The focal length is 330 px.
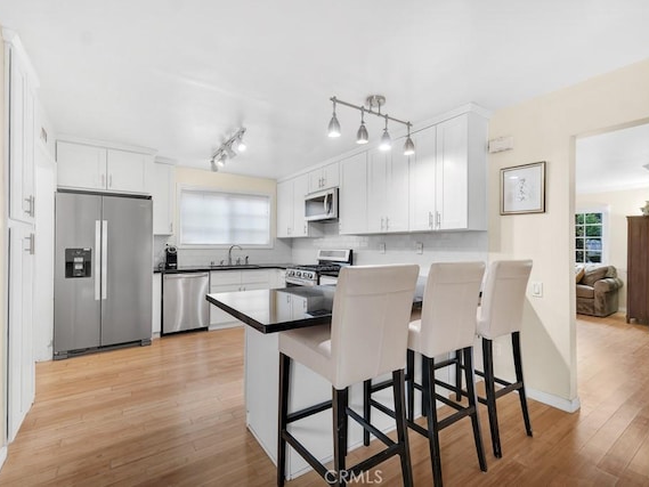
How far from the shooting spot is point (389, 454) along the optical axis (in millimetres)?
1442

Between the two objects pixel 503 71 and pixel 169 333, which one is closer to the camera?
pixel 503 71

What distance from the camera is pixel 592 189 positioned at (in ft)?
21.7

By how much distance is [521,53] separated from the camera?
2.02 metres

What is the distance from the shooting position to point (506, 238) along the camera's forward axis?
280 cm

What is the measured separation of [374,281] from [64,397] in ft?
9.09

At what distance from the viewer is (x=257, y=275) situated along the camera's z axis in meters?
4.86

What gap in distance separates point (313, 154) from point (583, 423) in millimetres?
3551

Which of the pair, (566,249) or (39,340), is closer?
(566,249)

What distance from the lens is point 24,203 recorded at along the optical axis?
2.01 metres

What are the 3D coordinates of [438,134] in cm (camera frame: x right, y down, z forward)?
(100, -97, 296)

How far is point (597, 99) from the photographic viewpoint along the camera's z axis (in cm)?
233

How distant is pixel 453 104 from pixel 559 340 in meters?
1.98

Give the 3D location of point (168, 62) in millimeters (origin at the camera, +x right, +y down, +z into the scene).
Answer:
(-996, -1152, 2073)

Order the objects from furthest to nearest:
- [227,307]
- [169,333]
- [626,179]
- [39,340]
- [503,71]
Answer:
[626,179]
[169,333]
[39,340]
[503,71]
[227,307]

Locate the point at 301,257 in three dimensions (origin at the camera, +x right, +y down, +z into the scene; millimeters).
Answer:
(-393, 232, 5580)

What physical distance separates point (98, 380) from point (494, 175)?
3897 millimetres

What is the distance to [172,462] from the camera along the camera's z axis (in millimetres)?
1821

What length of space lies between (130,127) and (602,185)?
7622mm

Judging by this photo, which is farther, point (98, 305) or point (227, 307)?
point (98, 305)

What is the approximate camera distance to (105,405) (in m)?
2.44

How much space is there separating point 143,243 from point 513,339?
12.4ft

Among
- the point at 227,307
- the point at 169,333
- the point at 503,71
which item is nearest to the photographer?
the point at 227,307
